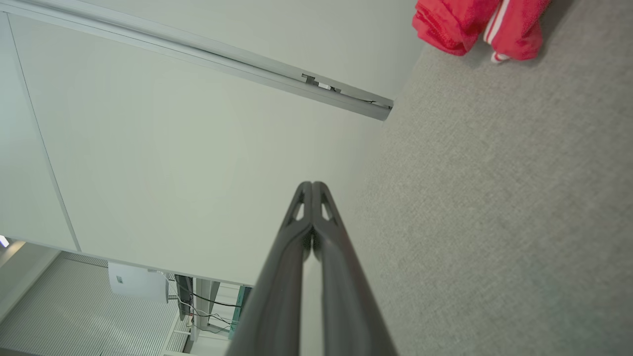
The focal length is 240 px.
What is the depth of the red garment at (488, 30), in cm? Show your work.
Physical span: about 9.4 cm
Opposite edges: (417, 30), (540, 30)
Apparent span = 540 - 417 = 123 px
Distance = focal length * physical span / apparent span = 240 * 9.4 / 123 = 18.3 cm
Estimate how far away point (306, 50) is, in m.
0.595
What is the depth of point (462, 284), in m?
0.169
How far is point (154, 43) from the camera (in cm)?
59.5
